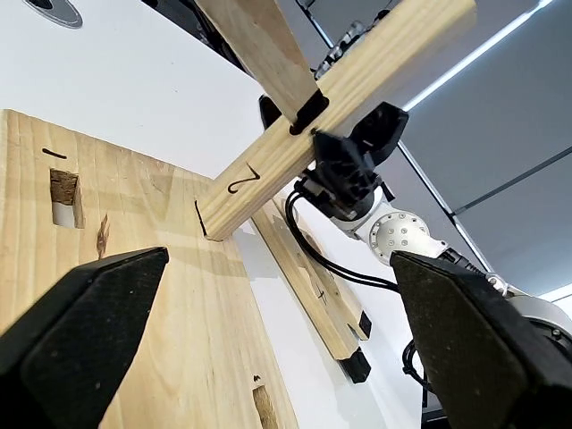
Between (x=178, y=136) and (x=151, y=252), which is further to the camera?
(x=178, y=136)

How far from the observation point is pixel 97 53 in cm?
25.5

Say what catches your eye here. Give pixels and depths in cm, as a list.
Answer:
- board [192,308]: 15.7 cm
- leg [357,80]: 16.5 cm

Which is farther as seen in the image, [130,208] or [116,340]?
[130,208]

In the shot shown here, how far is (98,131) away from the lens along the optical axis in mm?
209

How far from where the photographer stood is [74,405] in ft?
0.197

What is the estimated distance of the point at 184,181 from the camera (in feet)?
0.695

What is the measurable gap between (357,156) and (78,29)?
285mm

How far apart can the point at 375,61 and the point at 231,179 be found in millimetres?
119

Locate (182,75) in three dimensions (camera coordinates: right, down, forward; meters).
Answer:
(-0.138, -0.212, 0.364)

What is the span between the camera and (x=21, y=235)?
0.391 ft

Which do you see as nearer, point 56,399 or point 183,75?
point 56,399

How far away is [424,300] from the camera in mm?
78

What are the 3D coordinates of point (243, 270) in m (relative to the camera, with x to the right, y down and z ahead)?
(-0.033, 0.028, 0.210)

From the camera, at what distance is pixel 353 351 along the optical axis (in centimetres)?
28.4

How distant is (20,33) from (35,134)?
0.126m

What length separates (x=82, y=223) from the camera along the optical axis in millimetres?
141
